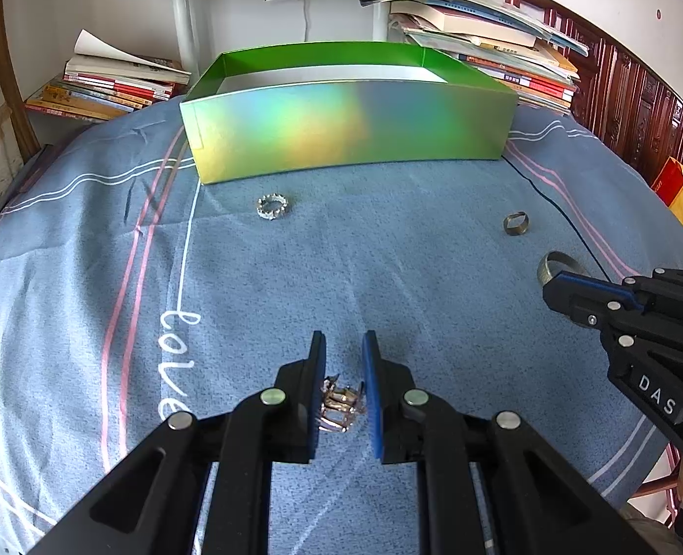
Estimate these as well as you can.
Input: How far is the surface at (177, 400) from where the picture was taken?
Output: I'd say 11.9 centimetres.
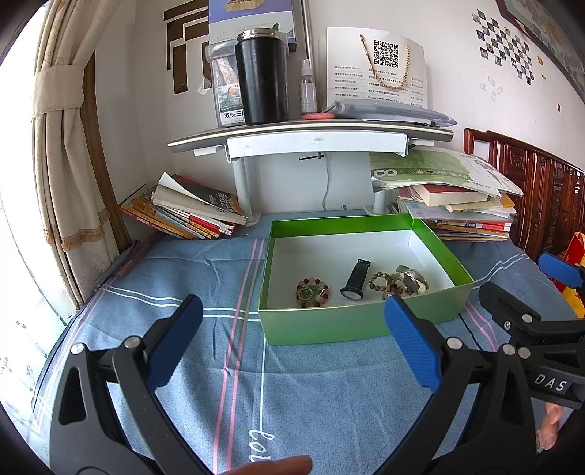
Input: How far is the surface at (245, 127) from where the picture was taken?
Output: I'd say 28.1 centimetres.
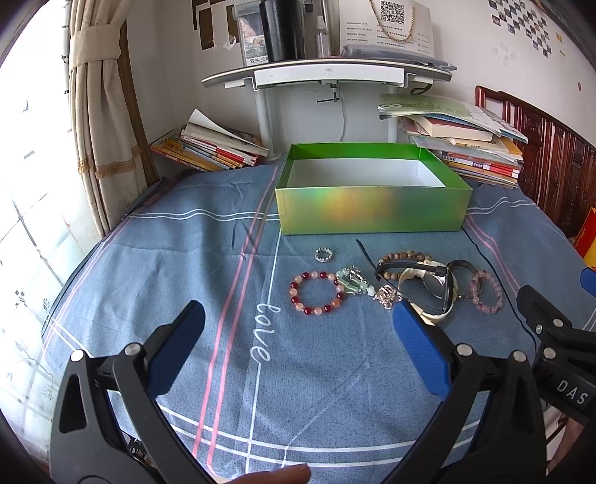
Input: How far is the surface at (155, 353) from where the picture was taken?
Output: I'd say 6.3 centimetres.
